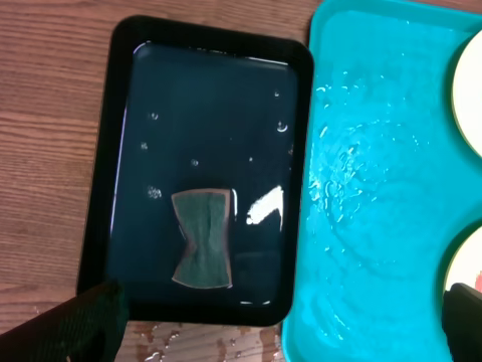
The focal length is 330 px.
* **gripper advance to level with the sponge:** 17.8 cm
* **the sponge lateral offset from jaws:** 7.8 cm to the left
